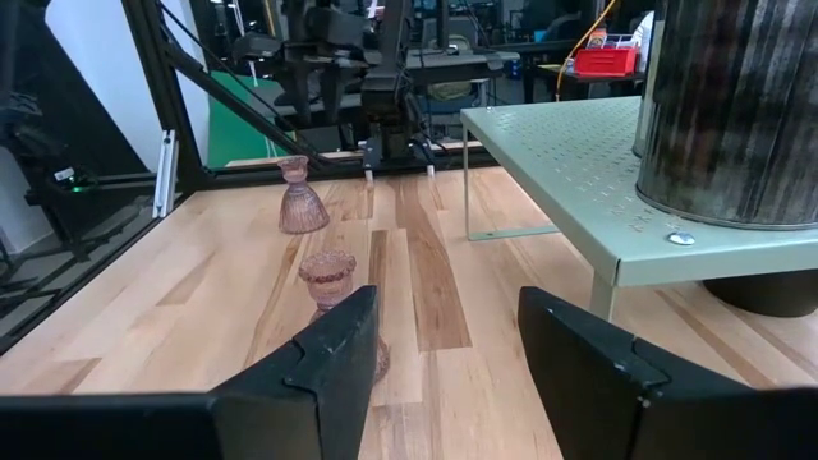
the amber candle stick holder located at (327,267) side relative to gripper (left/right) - Left.
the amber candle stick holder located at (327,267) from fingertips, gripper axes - 7.1 cm left / 6.6 cm down / 16.1 cm forward.
